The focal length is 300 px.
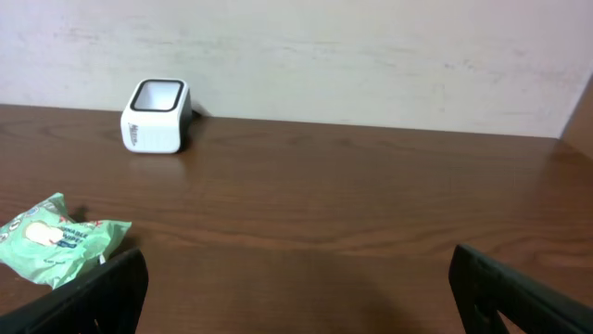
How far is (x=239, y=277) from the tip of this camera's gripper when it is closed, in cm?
21.0

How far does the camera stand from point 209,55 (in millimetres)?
545

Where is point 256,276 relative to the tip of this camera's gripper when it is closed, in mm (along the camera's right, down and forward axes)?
(-36, 71, 193)

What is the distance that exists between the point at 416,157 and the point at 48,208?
500mm

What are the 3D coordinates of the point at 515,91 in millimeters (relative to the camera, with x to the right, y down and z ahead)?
(430, -144, 576)

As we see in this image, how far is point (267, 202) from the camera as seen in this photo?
384mm

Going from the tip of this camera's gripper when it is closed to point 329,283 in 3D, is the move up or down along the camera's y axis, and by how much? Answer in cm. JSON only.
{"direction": "down", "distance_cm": 7.7}

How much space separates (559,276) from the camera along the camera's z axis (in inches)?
12.05

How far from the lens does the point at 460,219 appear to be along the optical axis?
375 mm

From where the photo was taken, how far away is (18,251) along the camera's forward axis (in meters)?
0.26

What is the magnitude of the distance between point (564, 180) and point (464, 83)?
22.9 cm

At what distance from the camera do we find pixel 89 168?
1.400ft

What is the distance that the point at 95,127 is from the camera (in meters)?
0.54

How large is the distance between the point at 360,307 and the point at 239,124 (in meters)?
0.41

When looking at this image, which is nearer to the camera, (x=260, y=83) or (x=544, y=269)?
(x=544, y=269)

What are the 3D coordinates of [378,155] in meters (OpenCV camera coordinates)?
(0.143, -0.017, 0.508)

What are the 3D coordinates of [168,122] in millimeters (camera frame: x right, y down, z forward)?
(-186, -63, 443)

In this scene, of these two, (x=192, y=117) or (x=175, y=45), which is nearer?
(x=175, y=45)

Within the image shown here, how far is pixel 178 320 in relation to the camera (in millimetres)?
247

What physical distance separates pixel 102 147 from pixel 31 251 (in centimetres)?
25.5

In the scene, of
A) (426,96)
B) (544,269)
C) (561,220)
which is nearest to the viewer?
(544,269)

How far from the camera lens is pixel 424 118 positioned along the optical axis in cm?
60.5

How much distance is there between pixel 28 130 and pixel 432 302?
66.1cm

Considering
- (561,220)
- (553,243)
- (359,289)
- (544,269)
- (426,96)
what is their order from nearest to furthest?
(359,289)
(544,269)
(553,243)
(561,220)
(426,96)

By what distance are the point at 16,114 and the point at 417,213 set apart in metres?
0.72

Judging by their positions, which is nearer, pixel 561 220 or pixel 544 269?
pixel 544 269

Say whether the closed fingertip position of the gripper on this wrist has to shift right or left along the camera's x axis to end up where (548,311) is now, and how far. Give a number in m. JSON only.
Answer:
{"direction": "right", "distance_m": 0.053}
